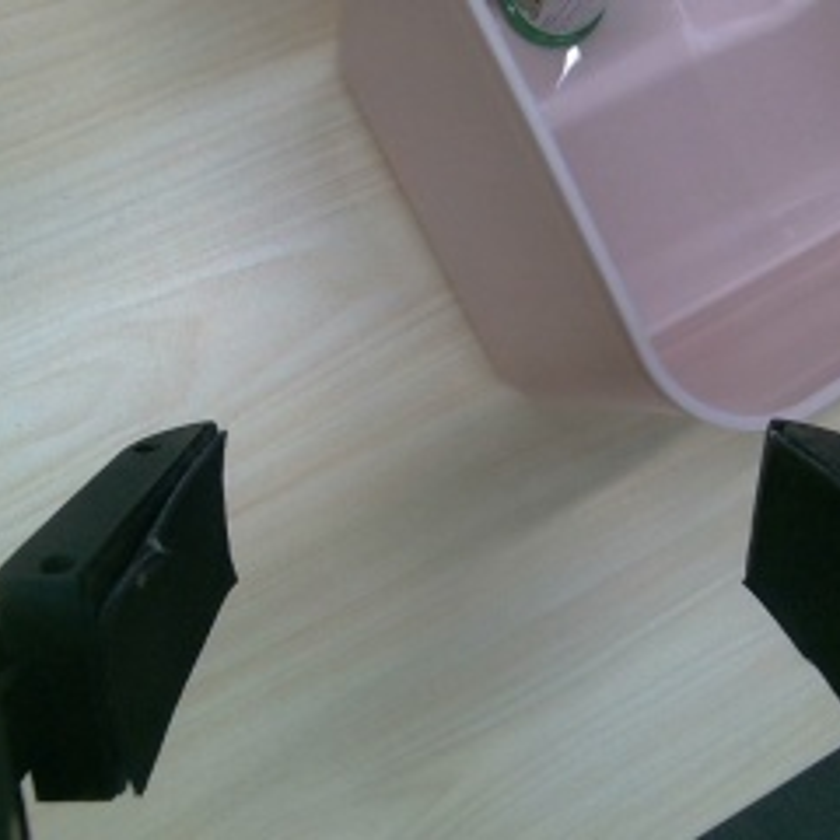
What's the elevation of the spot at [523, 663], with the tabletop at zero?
0 millimeters.

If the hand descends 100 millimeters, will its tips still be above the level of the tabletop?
Yes.

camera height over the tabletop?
258 millimeters.

